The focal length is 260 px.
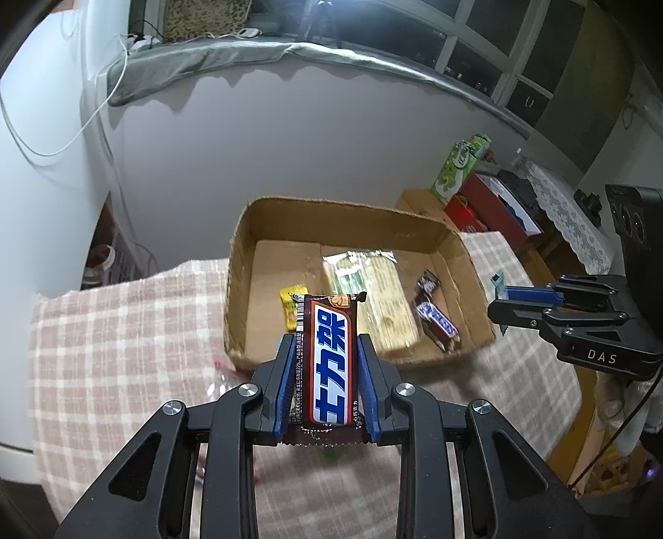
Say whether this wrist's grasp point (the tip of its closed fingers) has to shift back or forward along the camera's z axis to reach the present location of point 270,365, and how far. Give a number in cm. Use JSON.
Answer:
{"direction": "back", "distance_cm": 3.6}

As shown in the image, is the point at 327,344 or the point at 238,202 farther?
the point at 238,202

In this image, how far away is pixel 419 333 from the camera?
0.265m

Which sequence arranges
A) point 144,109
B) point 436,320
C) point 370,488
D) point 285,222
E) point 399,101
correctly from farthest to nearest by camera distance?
point 399,101, point 144,109, point 285,222, point 436,320, point 370,488

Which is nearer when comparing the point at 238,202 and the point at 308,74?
the point at 308,74

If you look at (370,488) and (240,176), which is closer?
(370,488)

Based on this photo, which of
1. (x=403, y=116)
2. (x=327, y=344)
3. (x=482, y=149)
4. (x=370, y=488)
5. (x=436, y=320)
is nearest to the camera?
(x=327, y=344)

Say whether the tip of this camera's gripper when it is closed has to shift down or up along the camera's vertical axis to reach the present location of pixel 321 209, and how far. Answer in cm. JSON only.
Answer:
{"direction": "up", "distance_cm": 10.7}

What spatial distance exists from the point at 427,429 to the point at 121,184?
29.68 inches

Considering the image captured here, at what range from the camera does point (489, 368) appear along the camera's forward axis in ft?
0.861

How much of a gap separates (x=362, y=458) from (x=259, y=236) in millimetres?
259

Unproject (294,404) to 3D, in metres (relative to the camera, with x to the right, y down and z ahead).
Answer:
(-0.013, 0.053, 0.095)

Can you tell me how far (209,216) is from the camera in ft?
2.273

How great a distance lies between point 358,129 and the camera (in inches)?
24.23

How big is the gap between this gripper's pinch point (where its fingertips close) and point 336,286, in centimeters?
11.5

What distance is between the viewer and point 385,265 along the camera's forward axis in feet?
0.844

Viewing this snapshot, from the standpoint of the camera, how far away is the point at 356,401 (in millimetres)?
94

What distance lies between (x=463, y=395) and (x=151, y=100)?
0.747 meters

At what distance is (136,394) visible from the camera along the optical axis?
0.555ft

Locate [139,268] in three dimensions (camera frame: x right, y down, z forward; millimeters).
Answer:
(-663, -27, 727)

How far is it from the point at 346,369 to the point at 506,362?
30.3cm

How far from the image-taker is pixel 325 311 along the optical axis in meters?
0.113

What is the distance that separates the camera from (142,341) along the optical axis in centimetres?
19.9

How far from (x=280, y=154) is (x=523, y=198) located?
99.2 centimetres

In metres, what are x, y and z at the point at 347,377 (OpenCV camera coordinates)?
(0.008, 0.042, 0.099)

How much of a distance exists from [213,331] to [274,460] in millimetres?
133

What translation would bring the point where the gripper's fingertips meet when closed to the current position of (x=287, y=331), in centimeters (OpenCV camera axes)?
(-3.8, 1.9, 10.9)
